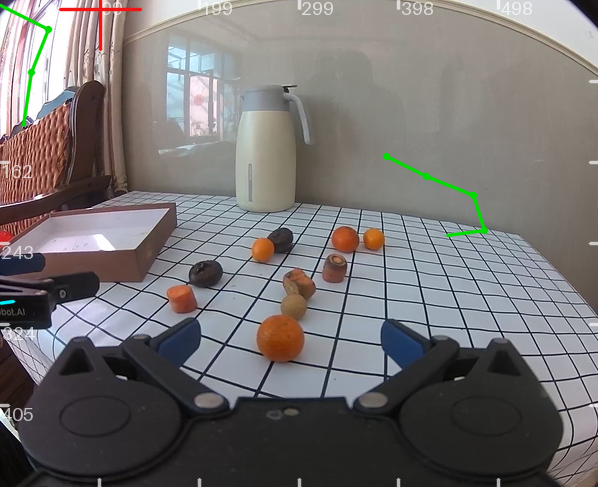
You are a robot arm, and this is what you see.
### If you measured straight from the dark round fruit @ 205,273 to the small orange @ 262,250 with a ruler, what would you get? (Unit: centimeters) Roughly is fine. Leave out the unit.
9

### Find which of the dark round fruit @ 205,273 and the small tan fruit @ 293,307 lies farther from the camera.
dark round fruit

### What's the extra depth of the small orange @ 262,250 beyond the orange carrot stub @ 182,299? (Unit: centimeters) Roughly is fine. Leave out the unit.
11

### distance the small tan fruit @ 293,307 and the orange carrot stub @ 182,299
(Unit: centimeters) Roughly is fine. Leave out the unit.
11

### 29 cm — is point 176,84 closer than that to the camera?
No

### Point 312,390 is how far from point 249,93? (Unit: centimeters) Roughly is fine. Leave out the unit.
55

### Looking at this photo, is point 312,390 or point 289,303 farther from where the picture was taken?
point 289,303

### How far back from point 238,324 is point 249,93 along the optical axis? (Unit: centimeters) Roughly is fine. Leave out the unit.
24

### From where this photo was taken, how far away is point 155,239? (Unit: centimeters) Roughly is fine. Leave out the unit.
39

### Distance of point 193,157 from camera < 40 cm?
No

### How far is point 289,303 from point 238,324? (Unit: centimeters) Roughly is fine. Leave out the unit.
6

